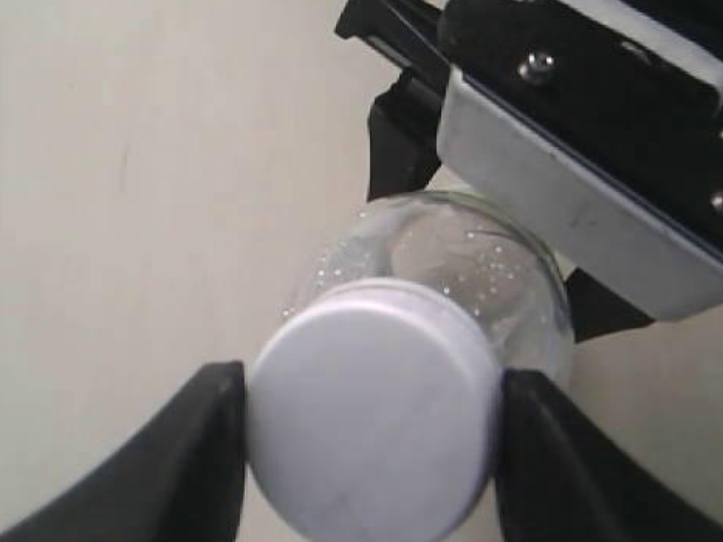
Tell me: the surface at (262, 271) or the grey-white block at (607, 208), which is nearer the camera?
the grey-white block at (607, 208)
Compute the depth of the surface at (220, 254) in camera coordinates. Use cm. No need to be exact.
40 cm
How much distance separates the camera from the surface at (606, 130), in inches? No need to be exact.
6 in
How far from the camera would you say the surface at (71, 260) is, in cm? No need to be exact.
44 cm
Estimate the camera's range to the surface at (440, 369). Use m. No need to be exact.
0.11 m
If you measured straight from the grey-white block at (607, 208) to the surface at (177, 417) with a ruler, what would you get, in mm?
94 mm
